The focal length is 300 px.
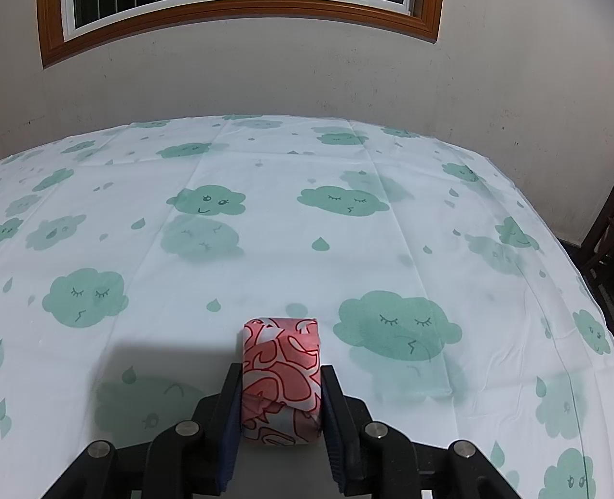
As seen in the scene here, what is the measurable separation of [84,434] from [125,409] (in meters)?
0.026

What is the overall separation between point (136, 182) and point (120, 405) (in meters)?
0.216

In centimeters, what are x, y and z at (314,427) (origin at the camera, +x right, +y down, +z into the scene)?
(0.4, 6.2, 9.2)

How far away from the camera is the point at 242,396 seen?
3.70 inches

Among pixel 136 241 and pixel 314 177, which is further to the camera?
pixel 314 177

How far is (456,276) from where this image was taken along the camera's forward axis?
0.187 metres

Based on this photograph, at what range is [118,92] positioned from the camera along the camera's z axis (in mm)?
875

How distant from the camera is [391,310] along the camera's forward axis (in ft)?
0.523

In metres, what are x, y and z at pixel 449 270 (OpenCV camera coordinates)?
(0.101, 0.011, 0.192)

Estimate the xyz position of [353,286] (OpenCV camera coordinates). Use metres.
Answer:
(0.027, 0.021, 0.170)

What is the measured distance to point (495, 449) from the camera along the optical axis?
99 millimetres

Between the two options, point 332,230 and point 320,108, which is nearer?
point 332,230

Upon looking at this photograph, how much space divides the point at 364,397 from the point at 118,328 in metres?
0.130

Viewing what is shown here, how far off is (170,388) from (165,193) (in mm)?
175

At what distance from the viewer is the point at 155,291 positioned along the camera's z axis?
0.501 ft

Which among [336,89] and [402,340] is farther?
[336,89]

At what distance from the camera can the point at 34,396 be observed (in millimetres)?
90

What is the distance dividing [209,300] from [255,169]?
0.519ft

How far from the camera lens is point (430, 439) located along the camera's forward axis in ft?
0.344

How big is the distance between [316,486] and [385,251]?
0.149 meters

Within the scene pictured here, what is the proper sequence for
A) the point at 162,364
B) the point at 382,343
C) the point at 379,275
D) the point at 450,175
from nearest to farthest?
the point at 162,364, the point at 382,343, the point at 379,275, the point at 450,175

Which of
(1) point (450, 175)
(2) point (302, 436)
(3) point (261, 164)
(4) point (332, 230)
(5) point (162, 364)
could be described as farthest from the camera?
(1) point (450, 175)

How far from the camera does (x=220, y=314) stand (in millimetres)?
146
